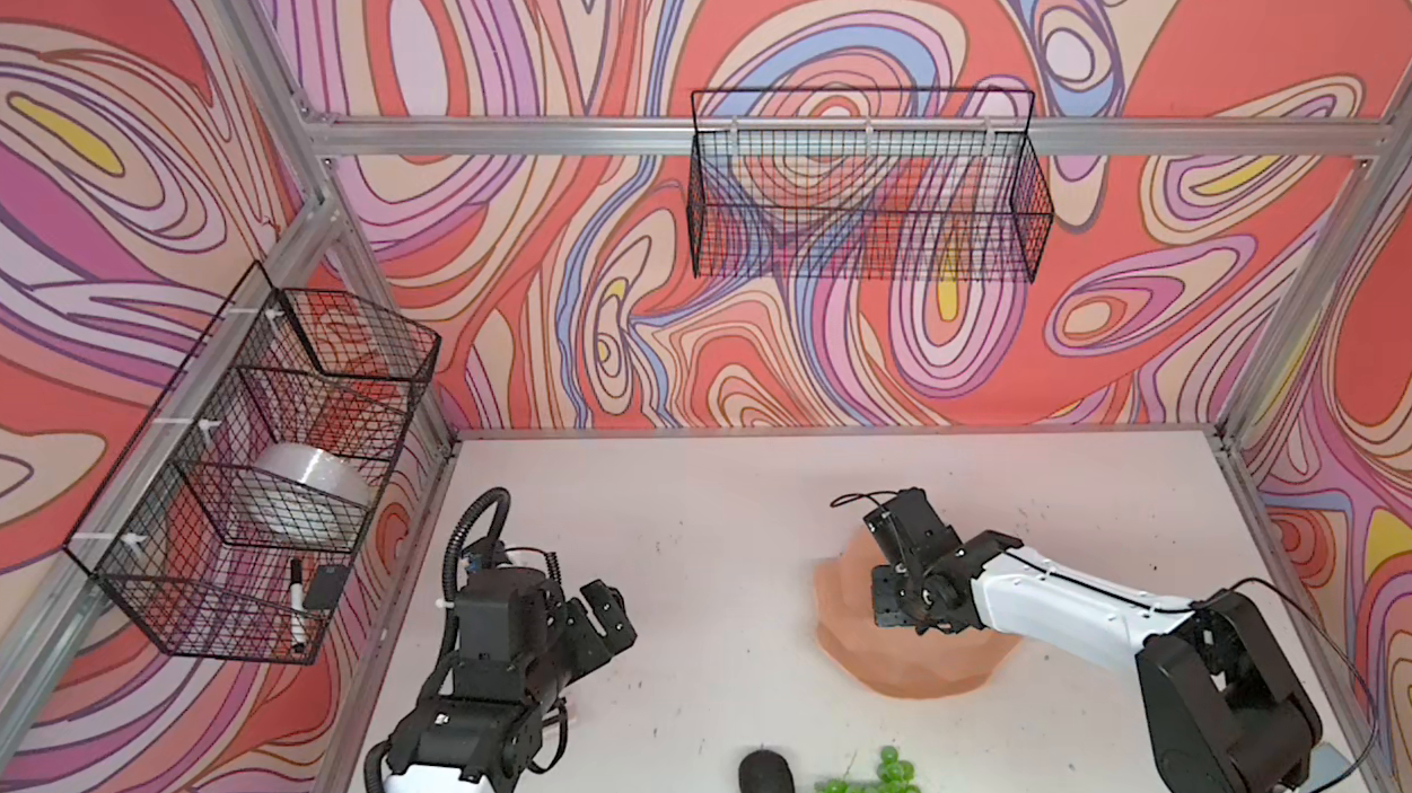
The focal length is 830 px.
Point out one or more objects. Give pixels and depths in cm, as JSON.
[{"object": "dark avocado upright", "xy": [768, 789], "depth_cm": 84.0}, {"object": "white tape roll", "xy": [324, 481], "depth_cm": 73.7}]
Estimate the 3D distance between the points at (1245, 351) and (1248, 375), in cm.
7.2
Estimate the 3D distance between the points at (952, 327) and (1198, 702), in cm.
74.0
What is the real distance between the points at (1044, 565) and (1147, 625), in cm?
12.0
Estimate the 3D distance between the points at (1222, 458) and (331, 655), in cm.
124.7
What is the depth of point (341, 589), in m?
0.744
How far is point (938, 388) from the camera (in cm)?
123.4
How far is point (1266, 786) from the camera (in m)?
0.526
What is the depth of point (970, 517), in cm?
114.5
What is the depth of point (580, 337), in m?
1.148
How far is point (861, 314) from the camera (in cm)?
113.7
